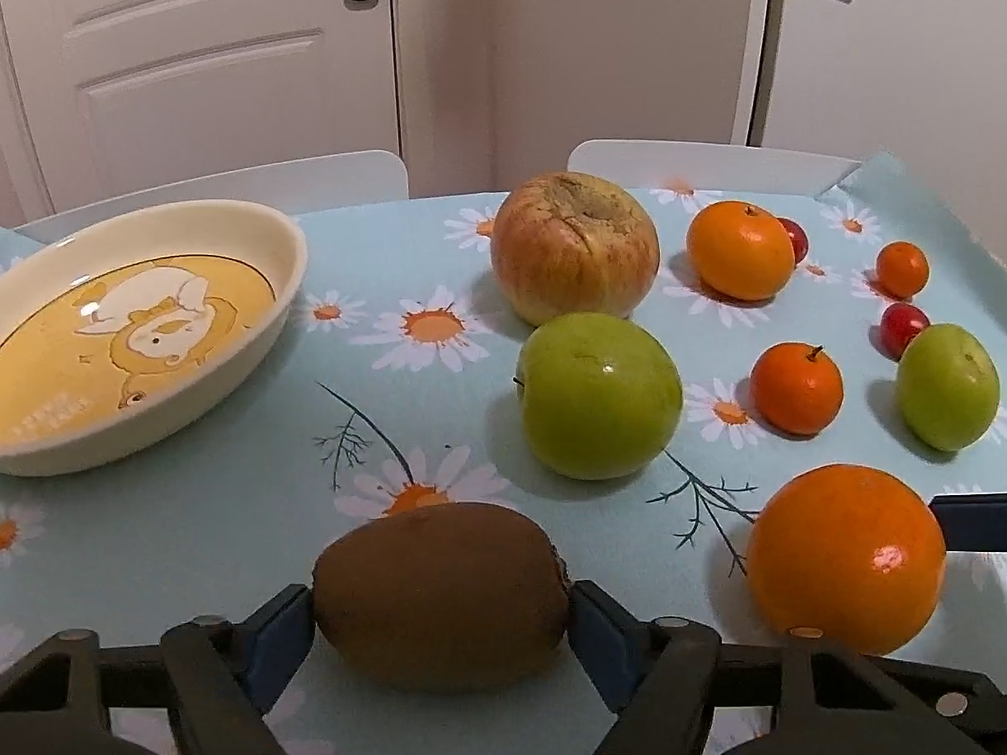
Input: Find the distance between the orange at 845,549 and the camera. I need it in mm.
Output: Maybe 129 mm.
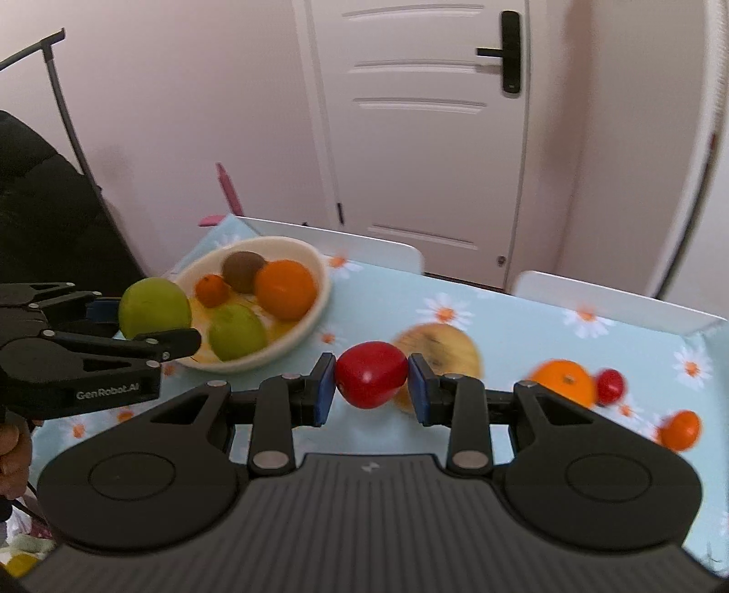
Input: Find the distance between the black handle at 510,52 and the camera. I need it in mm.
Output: Maybe 787 mm.
